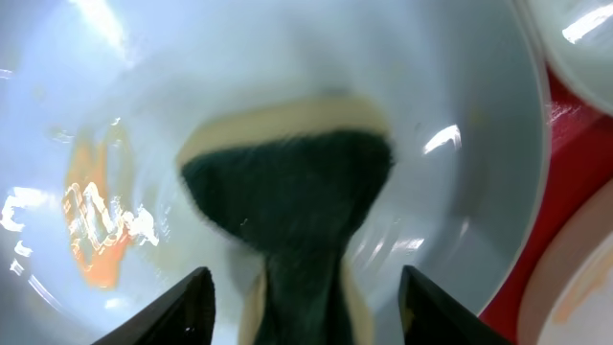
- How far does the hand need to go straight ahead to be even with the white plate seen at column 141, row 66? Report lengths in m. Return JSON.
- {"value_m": 0.019}
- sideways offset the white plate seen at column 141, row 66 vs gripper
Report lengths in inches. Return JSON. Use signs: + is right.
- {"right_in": -1.8}
